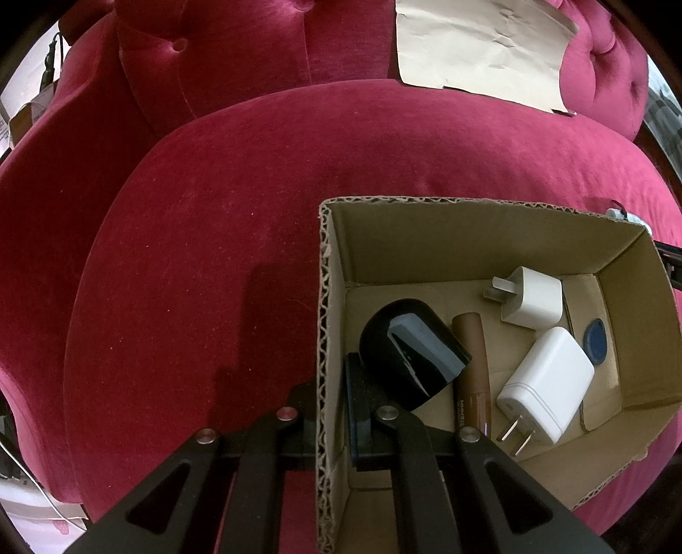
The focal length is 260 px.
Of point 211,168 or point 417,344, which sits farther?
point 211,168

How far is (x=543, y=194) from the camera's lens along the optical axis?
0.162 meters

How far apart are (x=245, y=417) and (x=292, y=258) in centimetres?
9.6

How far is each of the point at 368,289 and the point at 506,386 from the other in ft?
0.302

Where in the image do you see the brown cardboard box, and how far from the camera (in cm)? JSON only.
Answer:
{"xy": [468, 238], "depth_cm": 10.4}

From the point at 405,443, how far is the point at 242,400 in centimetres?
9.4

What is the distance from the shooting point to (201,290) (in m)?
0.156

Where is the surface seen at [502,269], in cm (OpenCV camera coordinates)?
(9.1, -1.3, 12.6)

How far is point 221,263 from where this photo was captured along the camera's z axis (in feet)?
0.532

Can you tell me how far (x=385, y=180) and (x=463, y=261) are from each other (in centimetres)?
9.1

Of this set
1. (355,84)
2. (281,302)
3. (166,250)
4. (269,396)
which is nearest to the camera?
(269,396)

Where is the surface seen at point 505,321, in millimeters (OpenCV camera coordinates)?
(93, 15, 125)

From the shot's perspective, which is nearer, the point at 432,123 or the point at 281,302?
the point at 281,302

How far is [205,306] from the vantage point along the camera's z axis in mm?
151

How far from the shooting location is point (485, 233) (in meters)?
0.100

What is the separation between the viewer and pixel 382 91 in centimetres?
23.7

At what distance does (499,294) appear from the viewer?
0.126m

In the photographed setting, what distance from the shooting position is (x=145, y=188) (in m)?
0.218
